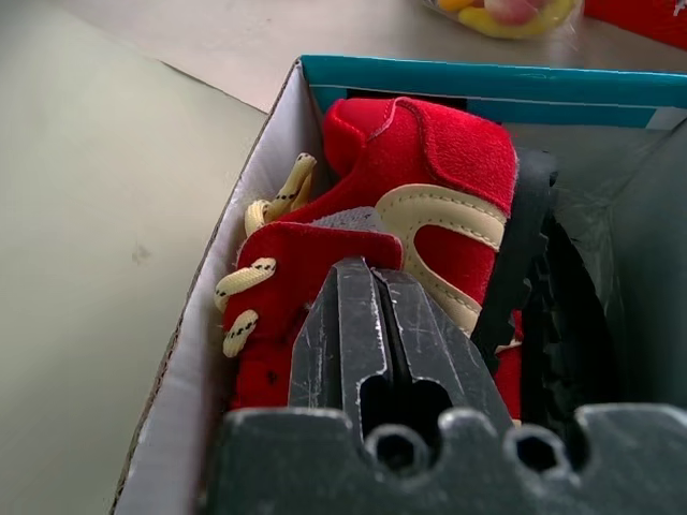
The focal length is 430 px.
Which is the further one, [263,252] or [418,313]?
[263,252]

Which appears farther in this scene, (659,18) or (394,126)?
(659,18)

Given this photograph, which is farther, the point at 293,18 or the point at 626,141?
the point at 293,18

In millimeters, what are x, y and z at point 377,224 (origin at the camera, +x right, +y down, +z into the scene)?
(10, -8, 106)

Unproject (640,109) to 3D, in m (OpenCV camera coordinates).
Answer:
(0.100, -0.048, 0.139)

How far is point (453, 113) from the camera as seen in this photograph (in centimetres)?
11.1

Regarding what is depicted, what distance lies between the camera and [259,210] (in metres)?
0.126

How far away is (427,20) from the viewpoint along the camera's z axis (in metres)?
0.291

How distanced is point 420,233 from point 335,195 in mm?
24

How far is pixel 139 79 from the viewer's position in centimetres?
28.0

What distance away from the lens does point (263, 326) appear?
0.114 metres

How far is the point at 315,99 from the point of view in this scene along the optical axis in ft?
0.461

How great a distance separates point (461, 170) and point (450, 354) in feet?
0.171

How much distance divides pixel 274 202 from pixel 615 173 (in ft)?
0.436

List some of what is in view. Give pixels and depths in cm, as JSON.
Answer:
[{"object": "small red fabric sneakers", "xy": [414, 199], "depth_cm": 10.3}]

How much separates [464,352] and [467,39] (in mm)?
271

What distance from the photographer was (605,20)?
0.875ft

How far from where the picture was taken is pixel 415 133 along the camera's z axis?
107 millimetres
